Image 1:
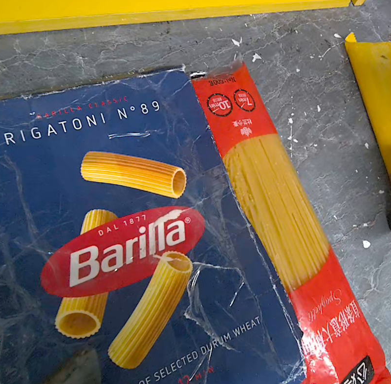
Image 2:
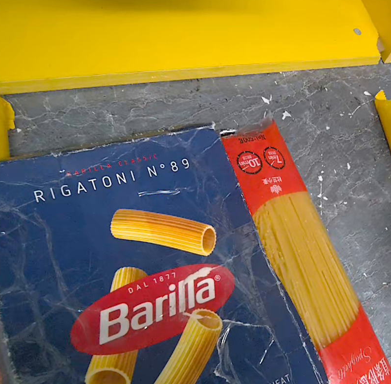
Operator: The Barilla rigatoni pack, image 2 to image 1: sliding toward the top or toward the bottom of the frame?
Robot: Toward the top
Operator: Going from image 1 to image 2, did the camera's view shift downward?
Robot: No
